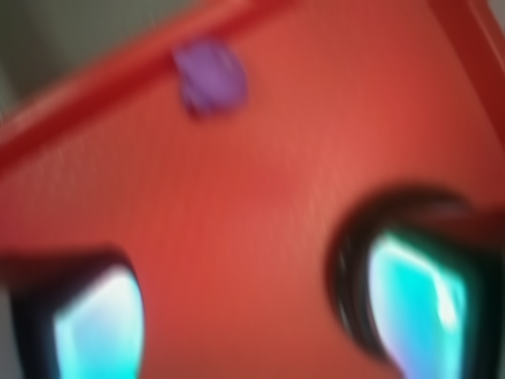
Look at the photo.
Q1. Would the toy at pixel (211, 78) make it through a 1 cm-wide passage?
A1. No

